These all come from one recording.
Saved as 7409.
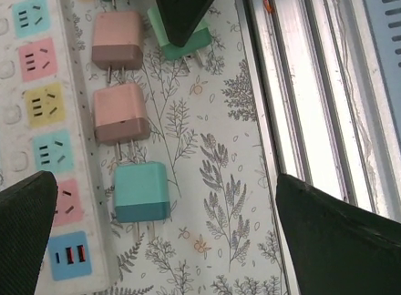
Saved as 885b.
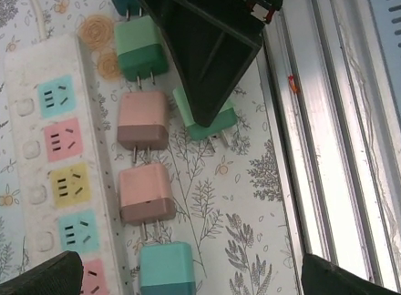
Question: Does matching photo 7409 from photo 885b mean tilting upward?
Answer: no

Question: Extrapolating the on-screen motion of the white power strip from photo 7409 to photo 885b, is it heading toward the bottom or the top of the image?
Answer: the bottom

